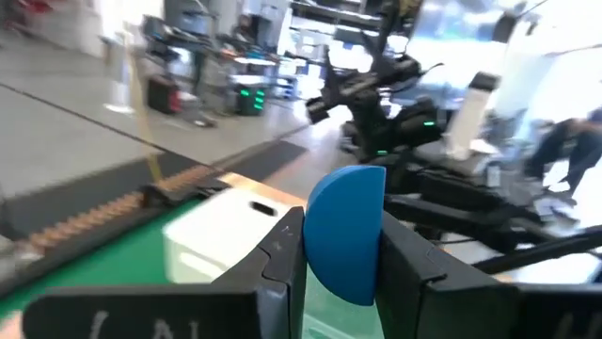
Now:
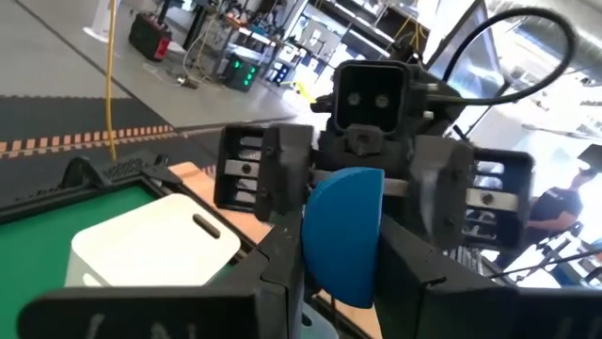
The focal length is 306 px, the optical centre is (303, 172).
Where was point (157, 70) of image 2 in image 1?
[177, 121]
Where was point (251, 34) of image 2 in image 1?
[249, 61]
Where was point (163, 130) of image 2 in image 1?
[200, 169]
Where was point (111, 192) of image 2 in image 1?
[179, 206]
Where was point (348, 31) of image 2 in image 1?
[337, 27]
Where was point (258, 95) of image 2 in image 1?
[272, 114]
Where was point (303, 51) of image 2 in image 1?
[300, 60]
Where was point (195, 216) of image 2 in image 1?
[251, 202]
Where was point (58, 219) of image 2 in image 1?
[148, 233]
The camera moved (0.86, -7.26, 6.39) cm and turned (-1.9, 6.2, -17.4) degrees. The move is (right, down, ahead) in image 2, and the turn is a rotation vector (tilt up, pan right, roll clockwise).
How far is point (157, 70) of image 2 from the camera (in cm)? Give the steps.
In image 1: (177, 121)
Lens distortion: small
Corrected for the turn = (177, 121) rotated by (1.9, -6.2, 17.4) degrees = (160, 65)
Disparity in y = 65 − 70 = -5 px, too small to triangulate
Estimated depth ≈ 348.2 cm
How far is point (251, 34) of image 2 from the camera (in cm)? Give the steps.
In image 1: (249, 61)
Lens distortion: small
Corrected for the turn = (249, 61) rotated by (1.9, -6.2, 17.4) degrees = (252, 31)
Disparity in y = 31 − 34 = -3 px, too small to triangulate
Estimated depth ≈ 432.3 cm
